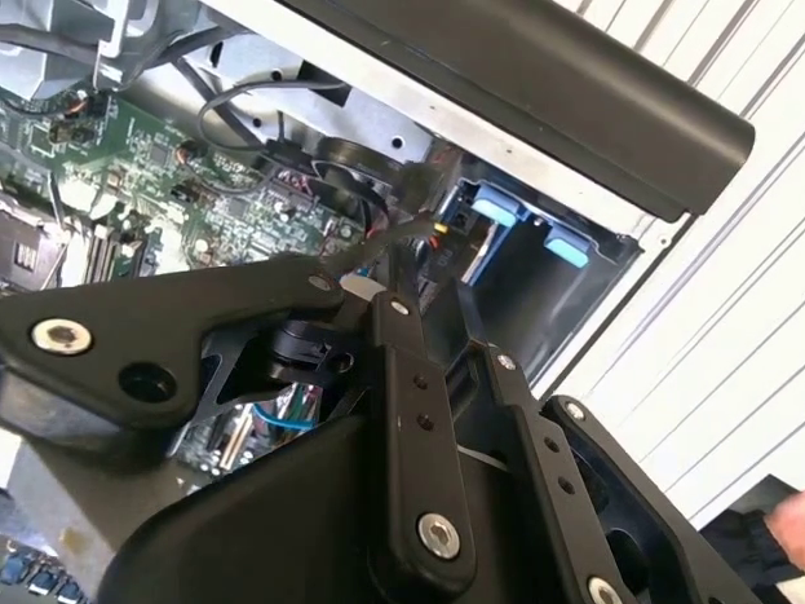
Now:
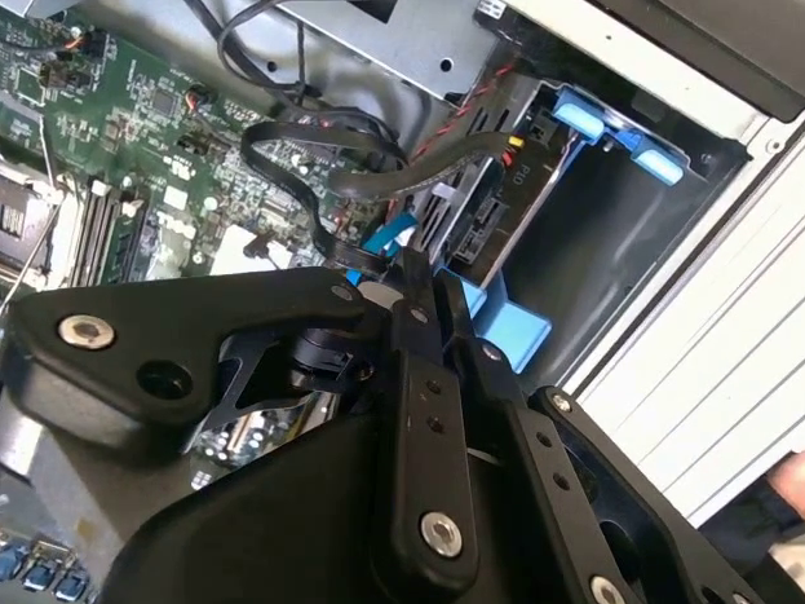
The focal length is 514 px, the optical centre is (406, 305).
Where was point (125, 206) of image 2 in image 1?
[125, 247]
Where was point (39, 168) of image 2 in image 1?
[49, 212]
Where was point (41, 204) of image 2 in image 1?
[51, 243]
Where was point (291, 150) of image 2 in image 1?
[274, 198]
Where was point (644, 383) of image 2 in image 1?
[611, 414]
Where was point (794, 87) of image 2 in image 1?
[672, 196]
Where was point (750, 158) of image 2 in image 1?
[642, 250]
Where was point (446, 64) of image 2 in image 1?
[397, 141]
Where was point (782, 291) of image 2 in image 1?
[740, 332]
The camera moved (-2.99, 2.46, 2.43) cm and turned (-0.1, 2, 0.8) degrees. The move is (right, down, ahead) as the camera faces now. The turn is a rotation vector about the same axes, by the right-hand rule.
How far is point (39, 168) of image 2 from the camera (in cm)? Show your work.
In image 1: (49, 212)
Lens distortion: small
With the camera's turn undone = (49, 212) rotated by (0.1, -2, -0.8) degrees = (20, 214)
Shift in y = 214 - 168 = 46 px
Pixels from centre = 214 - 305 = -91 px
Depth = (focal length * move down - pixels from centre * move ahead) / shift = (514 * 2.46 - (-91) * 2.43) / 46 = (1264.44 - (-221.13)) / 46 = 1485.57 / 46 = 32.3 cm
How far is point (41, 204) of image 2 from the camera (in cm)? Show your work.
In image 1: (51, 243)
Lens distortion: small
With the camera's turn undone = (51, 243) rotated by (0.1, -2, -0.8) degrees = (23, 246)
Shift in y = 246 - 204 = 42 px
Pixels from centre = 246 - 305 = -59 px
Depth = (focal length * move down - pixels from centre * move ahead) / shift = (514 * 2.46 - (-59) * 2.43) / 42 = (1264.44 - (-143.37)) / 42 = 1407.81 / 42 = 33.5 cm
